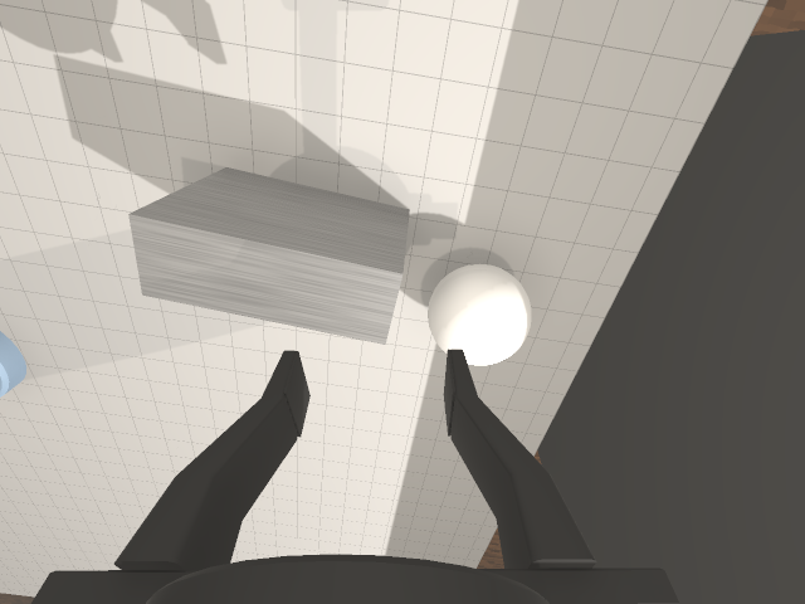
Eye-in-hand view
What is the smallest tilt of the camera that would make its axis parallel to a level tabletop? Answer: ~59 degrees
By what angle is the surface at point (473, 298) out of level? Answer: ~51 degrees
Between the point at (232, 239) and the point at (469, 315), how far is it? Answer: ~13.0 centimetres
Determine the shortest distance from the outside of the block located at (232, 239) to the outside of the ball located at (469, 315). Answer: ~2.6 centimetres
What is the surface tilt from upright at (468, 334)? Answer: ~69 degrees
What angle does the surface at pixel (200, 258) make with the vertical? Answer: ~90 degrees
